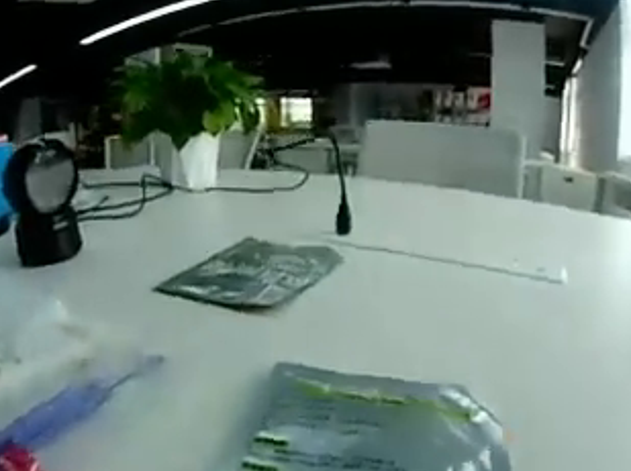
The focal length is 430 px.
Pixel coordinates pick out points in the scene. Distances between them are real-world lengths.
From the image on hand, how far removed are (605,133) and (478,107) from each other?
2.028m

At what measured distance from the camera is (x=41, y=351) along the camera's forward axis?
220mm

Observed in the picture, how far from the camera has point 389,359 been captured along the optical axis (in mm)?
244

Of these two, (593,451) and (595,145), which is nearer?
(593,451)

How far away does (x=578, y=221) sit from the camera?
706 mm

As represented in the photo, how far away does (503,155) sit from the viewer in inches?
40.39

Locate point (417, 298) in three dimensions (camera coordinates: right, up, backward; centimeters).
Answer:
(8.1, -4.9, -33.5)

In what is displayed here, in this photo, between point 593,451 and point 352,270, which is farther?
point 352,270

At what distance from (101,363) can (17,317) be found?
0.456ft

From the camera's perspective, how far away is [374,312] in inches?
12.12

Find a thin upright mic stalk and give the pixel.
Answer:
(340, 194)

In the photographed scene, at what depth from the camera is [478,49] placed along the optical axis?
17.095 ft

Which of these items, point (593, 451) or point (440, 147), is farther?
point (440, 147)

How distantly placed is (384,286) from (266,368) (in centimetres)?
15.4

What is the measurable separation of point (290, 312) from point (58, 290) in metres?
0.221

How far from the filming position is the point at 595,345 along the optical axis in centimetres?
25.5

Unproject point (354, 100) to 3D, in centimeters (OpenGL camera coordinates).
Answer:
(51.4, 186.2, -574.3)

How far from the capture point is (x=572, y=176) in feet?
7.976
